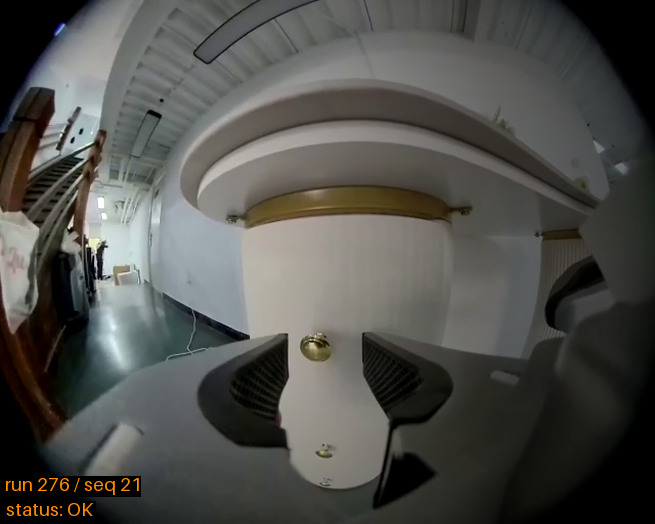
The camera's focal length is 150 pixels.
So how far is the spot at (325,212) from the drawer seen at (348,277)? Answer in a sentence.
The distance from the spot at (325,212) to the drawer seen at (348,277) is 5.6 centimetres.
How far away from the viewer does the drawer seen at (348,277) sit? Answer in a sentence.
The estimated depth of the drawer seen at (348,277) from the camera is 12.1 centimetres.
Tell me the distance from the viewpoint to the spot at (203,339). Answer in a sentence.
Measured from the camera, the spot at (203,339) is 92.7 centimetres away.
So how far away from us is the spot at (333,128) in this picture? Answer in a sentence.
From where the picture was taken, the spot at (333,128) is about 6.7 centimetres away.
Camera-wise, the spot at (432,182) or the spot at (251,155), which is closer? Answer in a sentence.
Looking at the spot at (432,182) and the spot at (251,155), what sits nearer the lens is the spot at (251,155).
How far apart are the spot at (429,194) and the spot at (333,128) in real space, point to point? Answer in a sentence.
From the spot at (429,194) to the spot at (333,128) it is 11.1 centimetres.
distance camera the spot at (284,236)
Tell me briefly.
The depth of the spot at (284,236) is 13.2 centimetres.
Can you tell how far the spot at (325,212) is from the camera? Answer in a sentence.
The estimated depth of the spot at (325,212) from the camera is 12.1 centimetres.
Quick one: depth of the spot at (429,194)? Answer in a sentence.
From the lens, the spot at (429,194) is about 12.5 centimetres away.
